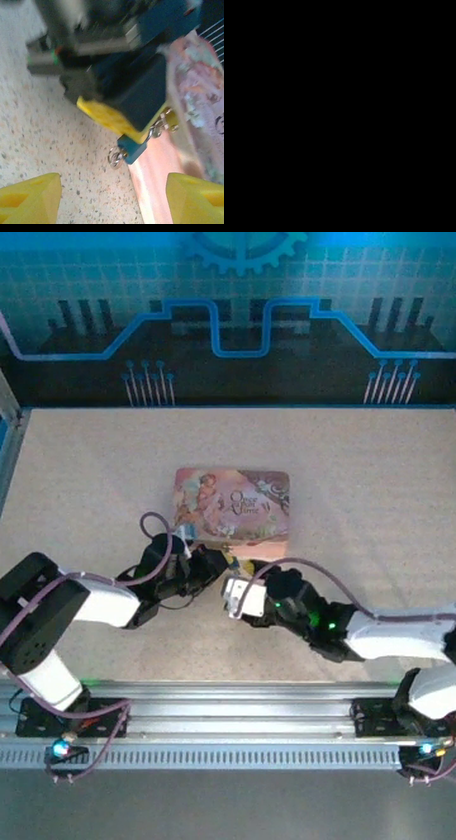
(1) Find the distance between the surface at (x=84, y=180) and the padlock at (x=132, y=147).
(1) 1.2 inches (2) 2.4 inches (3) 10.4 inches (4) 5.0 inches
Solution: (2) 2.4 inches
(2) Estimate the camera's range to the padlock at (x=132, y=147).
(1) 11.0 inches (2) 40.2 inches (3) 21.1 inches (4) 5.8 inches
Solution: (4) 5.8 inches
(3) what's the real distance the surface at (x=70, y=90) to the surface at (x=28, y=19)
(1) 5.5 inches (2) 2.7 inches
Solution: (1) 5.5 inches
(4) Compare the surface at (x=99, y=140) with the surface at (x=37, y=113): which one is closer to the camera?
(1) the surface at (x=37, y=113) (2) the surface at (x=99, y=140)
Solution: (1) the surface at (x=37, y=113)
